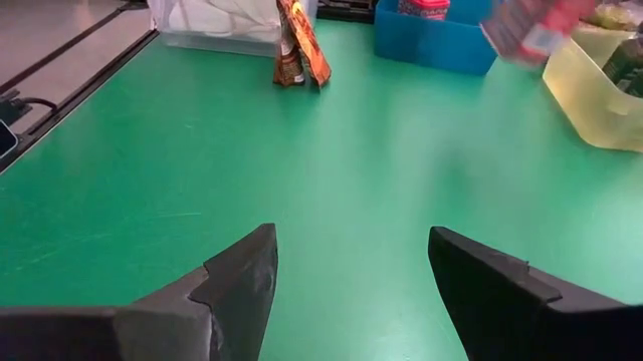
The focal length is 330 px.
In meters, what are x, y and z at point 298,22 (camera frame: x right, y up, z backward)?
(-0.031, 0.183, -0.371)

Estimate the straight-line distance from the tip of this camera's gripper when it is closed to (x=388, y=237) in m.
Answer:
0.168

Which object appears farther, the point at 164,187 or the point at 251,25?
the point at 251,25

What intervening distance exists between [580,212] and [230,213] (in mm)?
320

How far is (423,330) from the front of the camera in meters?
0.220

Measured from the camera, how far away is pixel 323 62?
1.343ft

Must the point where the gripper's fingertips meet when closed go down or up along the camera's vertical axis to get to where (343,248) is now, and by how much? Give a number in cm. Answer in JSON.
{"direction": "down", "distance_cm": 3.4}

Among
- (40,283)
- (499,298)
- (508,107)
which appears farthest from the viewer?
(508,107)

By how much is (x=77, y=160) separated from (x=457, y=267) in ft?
1.164

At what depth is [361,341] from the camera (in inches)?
8.37

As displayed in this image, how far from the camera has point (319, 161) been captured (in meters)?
0.327

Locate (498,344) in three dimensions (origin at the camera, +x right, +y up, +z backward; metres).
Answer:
(0.038, -0.036, -0.071)

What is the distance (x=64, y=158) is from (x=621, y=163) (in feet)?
1.889

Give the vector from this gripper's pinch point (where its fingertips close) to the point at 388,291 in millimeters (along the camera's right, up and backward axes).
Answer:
(35, -61, -128)

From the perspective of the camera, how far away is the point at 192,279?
6.7cm

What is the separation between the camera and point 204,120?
36.3 centimetres

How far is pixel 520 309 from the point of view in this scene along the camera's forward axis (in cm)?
6.4

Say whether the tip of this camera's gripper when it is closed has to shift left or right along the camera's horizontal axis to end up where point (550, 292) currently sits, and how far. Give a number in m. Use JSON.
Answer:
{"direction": "right", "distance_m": 0.032}

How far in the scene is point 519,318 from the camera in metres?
0.065

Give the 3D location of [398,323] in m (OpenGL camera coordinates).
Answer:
(0.049, -0.097, -0.222)

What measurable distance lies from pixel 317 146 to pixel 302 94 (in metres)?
0.101

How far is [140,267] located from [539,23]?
0.380m

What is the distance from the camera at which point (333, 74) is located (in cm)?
44.9

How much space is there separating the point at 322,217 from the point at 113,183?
0.193 meters

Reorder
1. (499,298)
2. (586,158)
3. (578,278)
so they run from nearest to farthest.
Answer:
1. (499,298)
2. (578,278)
3. (586,158)

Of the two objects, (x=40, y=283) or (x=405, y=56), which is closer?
(x=40, y=283)
